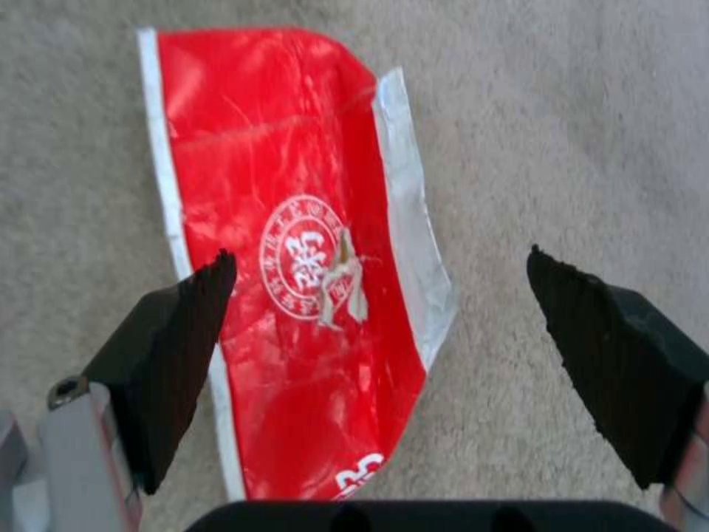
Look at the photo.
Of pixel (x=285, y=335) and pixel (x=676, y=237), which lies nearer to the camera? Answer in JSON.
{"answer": "pixel (x=285, y=335)"}
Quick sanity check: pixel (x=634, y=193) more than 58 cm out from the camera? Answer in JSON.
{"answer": false}
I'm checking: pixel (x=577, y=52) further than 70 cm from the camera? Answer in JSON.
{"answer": false}
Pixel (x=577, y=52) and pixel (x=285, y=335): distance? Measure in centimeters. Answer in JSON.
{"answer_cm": 32}
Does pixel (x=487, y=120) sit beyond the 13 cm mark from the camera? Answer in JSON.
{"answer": true}
